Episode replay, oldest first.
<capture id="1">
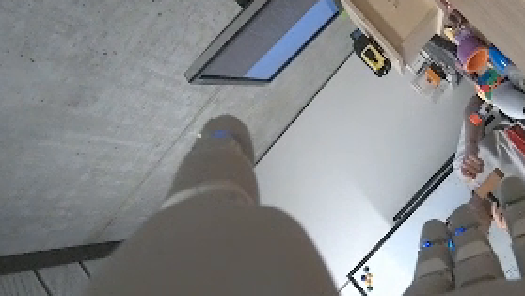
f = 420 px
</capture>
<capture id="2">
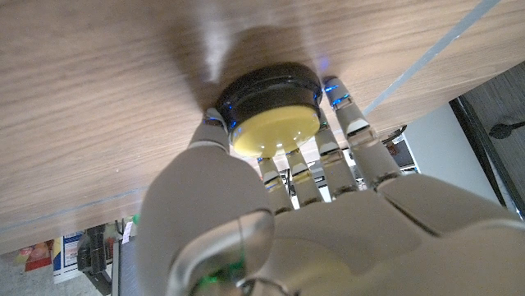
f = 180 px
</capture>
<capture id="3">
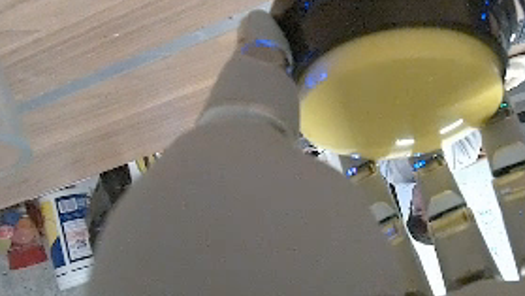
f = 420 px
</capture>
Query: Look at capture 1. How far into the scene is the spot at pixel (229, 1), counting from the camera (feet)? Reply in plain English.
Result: 5.2 feet.
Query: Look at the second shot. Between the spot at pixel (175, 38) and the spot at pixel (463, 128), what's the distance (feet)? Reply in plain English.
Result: Close to 6.3 feet.
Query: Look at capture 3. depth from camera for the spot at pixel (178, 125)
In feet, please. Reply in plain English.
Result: That's 1.9 feet.
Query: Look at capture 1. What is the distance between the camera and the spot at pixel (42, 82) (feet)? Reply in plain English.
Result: 4.6 feet, roughly.
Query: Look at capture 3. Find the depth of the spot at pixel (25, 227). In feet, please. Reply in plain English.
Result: Close to 3.6 feet.
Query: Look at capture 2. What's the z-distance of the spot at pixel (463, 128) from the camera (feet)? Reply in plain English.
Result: The camera is 4.3 feet from the spot at pixel (463, 128).
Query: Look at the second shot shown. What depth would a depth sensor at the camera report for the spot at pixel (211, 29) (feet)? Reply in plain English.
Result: Around 0.2 feet.
